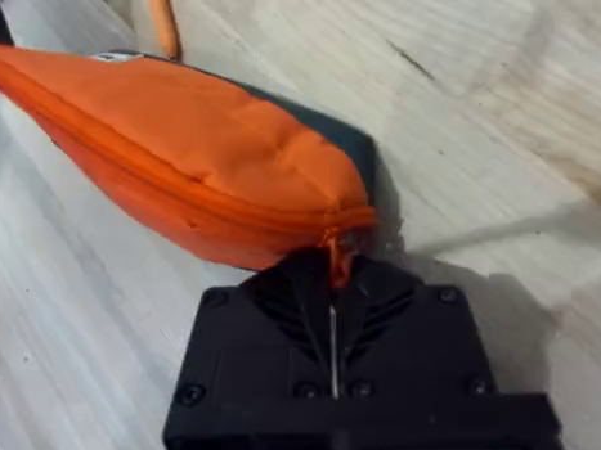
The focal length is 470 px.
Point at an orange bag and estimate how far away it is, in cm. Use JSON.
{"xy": [211, 156], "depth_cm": 19.1}
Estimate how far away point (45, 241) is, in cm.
35.8
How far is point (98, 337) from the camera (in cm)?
33.1
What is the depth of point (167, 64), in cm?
22.8
